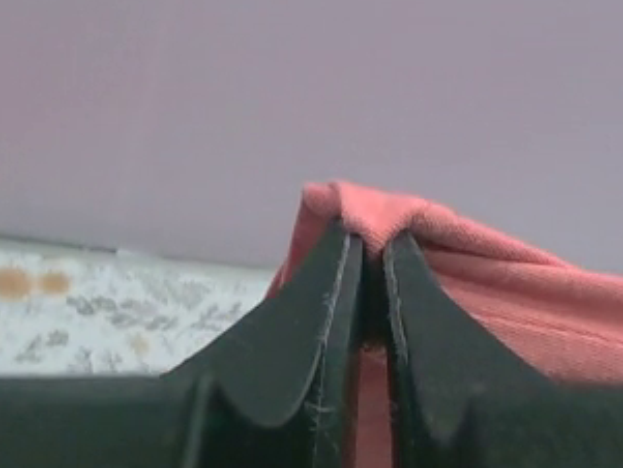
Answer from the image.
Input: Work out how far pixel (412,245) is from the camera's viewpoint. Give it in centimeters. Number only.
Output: 12.8
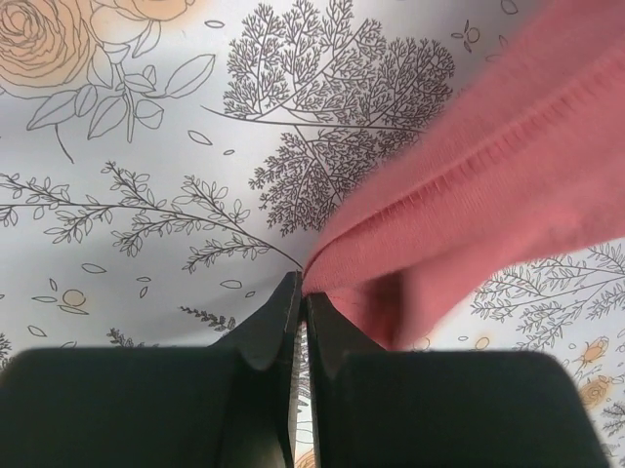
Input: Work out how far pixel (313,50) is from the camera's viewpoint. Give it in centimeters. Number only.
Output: 13.5
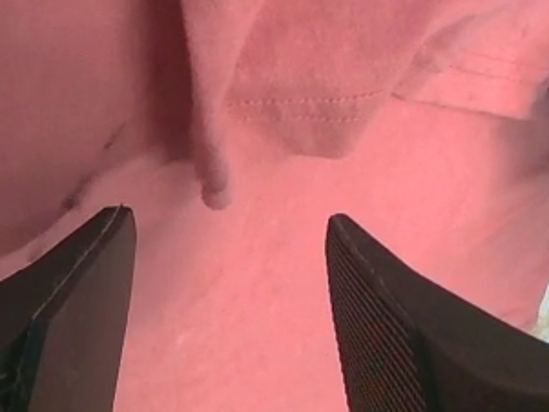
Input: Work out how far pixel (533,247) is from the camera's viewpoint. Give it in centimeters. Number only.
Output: 34.8
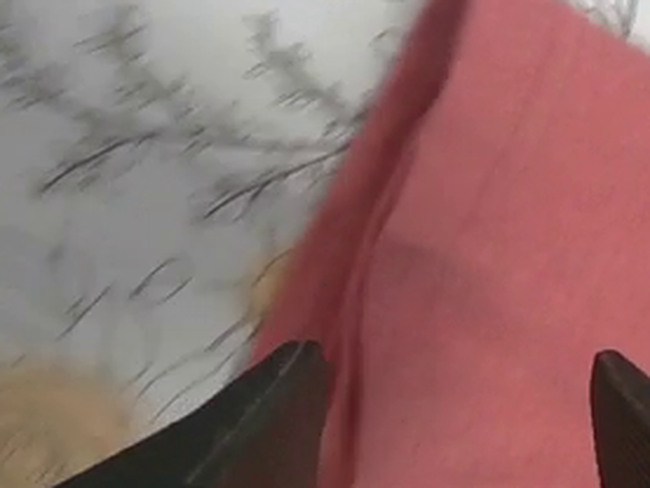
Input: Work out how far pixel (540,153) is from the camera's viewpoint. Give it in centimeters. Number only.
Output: 17.7
